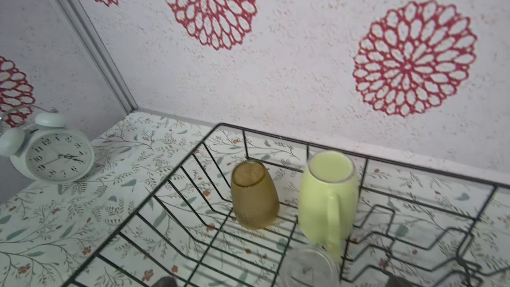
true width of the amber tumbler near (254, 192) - 2.5 in
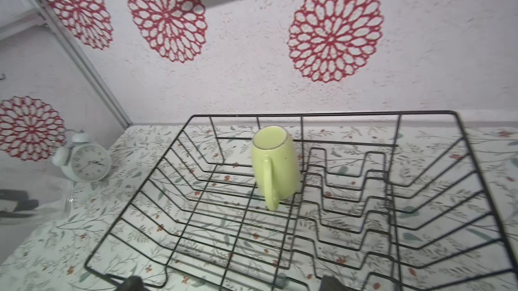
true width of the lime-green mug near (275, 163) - 3.1 in
